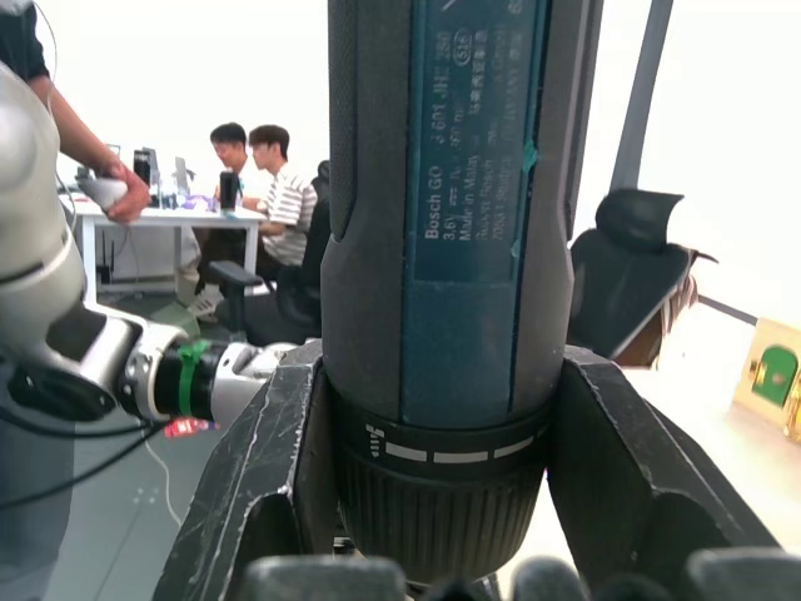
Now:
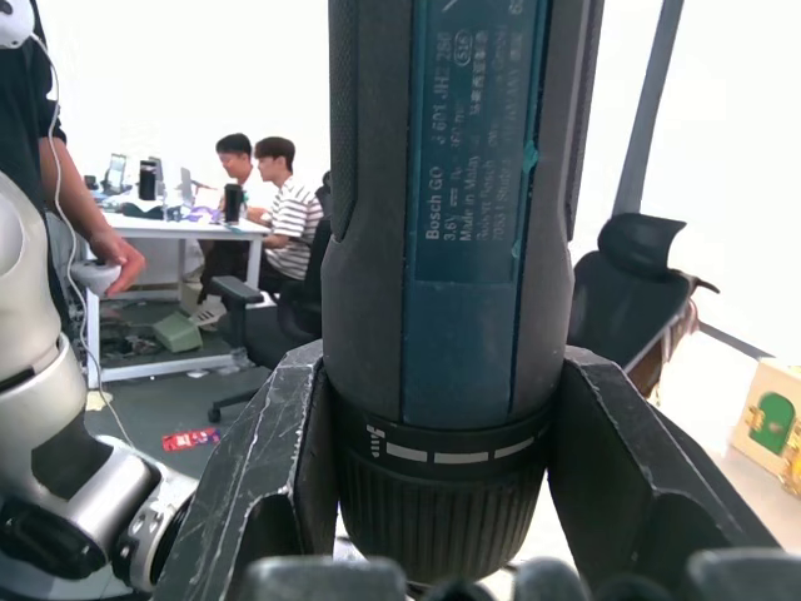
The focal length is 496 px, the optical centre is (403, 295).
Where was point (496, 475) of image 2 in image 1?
on the gripper
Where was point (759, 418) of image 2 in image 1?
[761, 372]
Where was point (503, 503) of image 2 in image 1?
on the gripper
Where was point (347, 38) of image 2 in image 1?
on the gripper
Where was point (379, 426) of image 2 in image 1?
on the gripper
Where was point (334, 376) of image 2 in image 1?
on the gripper
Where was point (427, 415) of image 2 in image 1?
on the gripper
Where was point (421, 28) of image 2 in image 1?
on the gripper
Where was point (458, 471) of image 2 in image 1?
on the gripper
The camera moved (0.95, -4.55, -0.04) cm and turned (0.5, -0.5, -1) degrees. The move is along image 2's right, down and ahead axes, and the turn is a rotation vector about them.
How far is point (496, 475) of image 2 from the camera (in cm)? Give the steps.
Match in image 1: it moves with the camera, so can't triangulate
Estimated depth ≈ 7.4 cm
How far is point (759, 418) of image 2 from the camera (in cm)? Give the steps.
Match in image 1: (761, 372)
Lens distortion: small
Without the rotation = (761, 372) rotated by (-0.5, 0.5, 1) degrees = (767, 383)
Parallax in y = 383 − 418 = -35 px
Pixels from centre = 383 − 295 = 88 px
Depth = (focal length × move down − pixels from centre × move ahead) / parallax = (496 × (-4.55) − 88 × (-0.04)) / (-35) = (-2256.8 − (-3.52)) / (-35) = -2253.28 / (-35) = 64.4 cm
